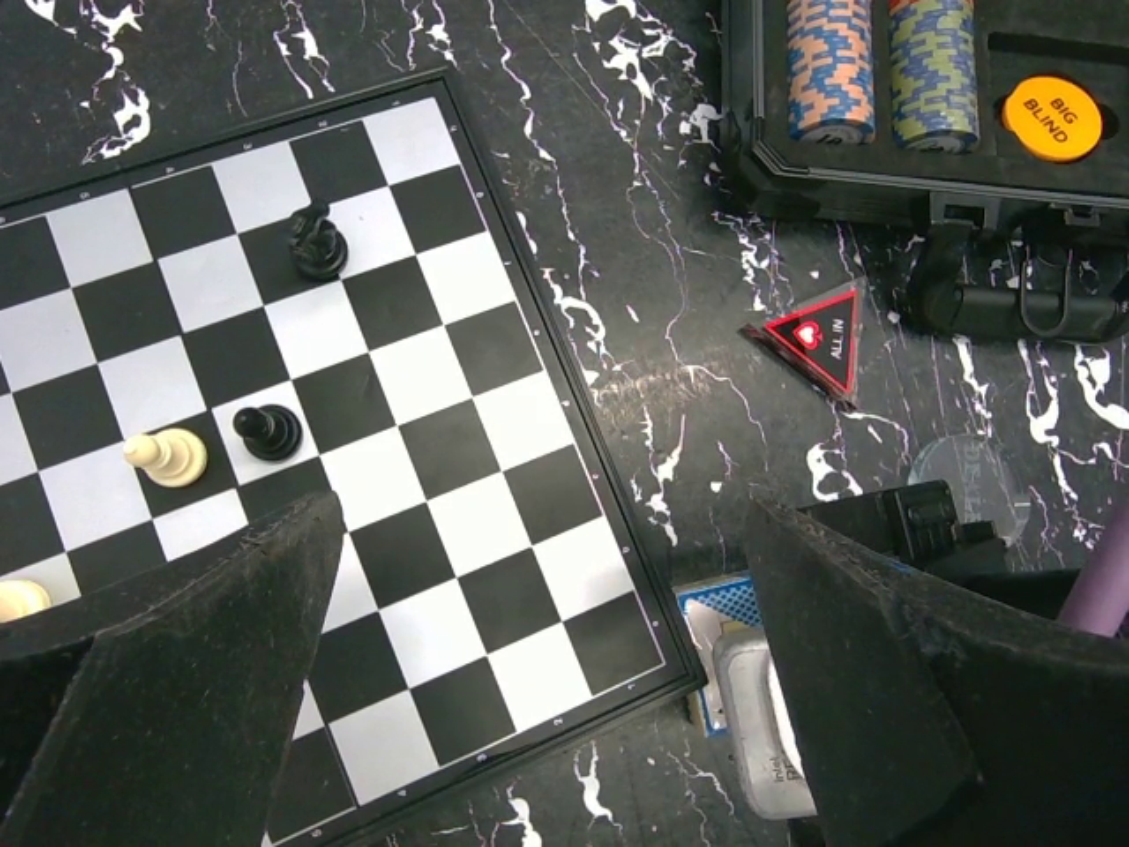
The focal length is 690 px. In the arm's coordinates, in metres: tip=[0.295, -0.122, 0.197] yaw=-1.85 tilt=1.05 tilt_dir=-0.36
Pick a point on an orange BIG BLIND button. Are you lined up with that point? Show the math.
Orange BIG BLIND button: at (1052, 115)
Going straight down, the gripper lands at: (495, 530)
Offset right in the picture: about 0.276 m
Offset up in the picture: about 0.211 m
Picture right, in the arm's axes = (cos(yaw), sin(yaw)) = (cos(-1.85), sin(-1.85)) = (-0.276, -0.961)
Picture up, in the arm's axes = (-sin(yaw), cos(yaw)) = (0.961, -0.276)
Move = offset right * picture right + offset up * picture up = 0.276 * (-0.276, -0.961) + 0.211 * (0.961, -0.276) = (0.127, -0.323) m
Target = tip + move = (0.295, -0.122) + (0.127, -0.323) = (0.422, -0.445) m
Distance to move = sqrt(0.127^2 + (-0.323)^2) = 0.347 m
Lined up (within 0.02 m)? 0.347 >= 0.02, so no
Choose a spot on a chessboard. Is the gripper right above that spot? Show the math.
Chessboard: at (503, 622)
Going straight down, the gripper lands at: (495, 530)
Offset right in the picture: about 0.005 m
Offset up in the picture: about -0.039 m
Picture right, in the arm's axes = (cos(yaw), sin(yaw)) = (cos(-1.85), sin(-1.85)) = (-0.276, -0.961)
Picture up, in the arm's axes = (-sin(yaw), cos(yaw)) = (0.961, -0.276)
Move = offset right * picture right + offset up * picture up = 0.005 * (-0.276, -0.961) + (-0.039) * (0.961, -0.276) = (-0.039, 0.006) m
Target = tip + move = (0.295, -0.122) + (-0.039, 0.006) = (0.256, -0.116) m
Distance to move = sqrt((-0.039)^2 + 0.006^2) = 0.039 m
Lined up (within 0.02 m)? 0.039 >= 0.02, so no
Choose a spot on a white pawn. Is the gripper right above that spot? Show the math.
White pawn: at (173, 454)
Going straight down, the gripper lands at: (495, 530)
Offset right in the picture: about -0.130 m
Offset up in the picture: about 0.027 m
Picture right, in the arm's axes = (cos(yaw), sin(yaw)) = (cos(-1.85), sin(-1.85)) = (-0.276, -0.961)
Picture up, in the arm's axes = (-sin(yaw), cos(yaw)) = (0.961, -0.276)
Move = offset right * picture right + offset up * picture up = -0.130 * (-0.276, -0.961) + 0.027 * (0.961, -0.276) = (0.062, 0.117) m
Target = tip + move = (0.295, -0.122) + (0.062, 0.117) = (0.357, -0.005) m
Distance to move = sqrt(0.062^2 + 0.117^2) = 0.132 m
Lined up (within 0.02 m)? 0.132 >= 0.02, so no
